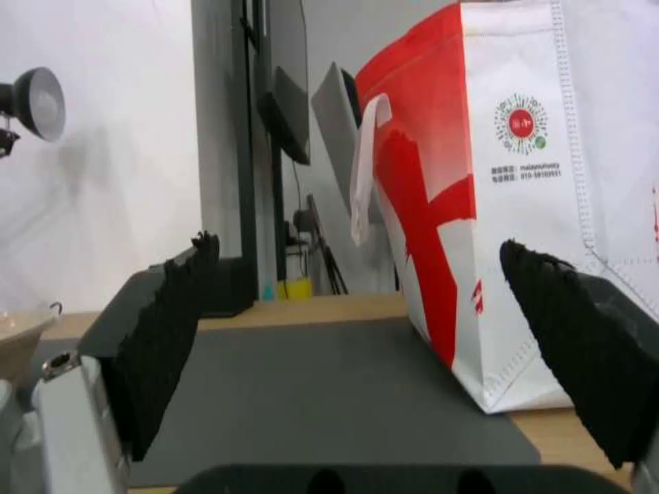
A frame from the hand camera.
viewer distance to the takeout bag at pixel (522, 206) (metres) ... 0.283
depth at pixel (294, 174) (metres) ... 2.973
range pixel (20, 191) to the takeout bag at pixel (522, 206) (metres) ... 1.186
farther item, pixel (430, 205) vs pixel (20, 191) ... pixel (20, 191)
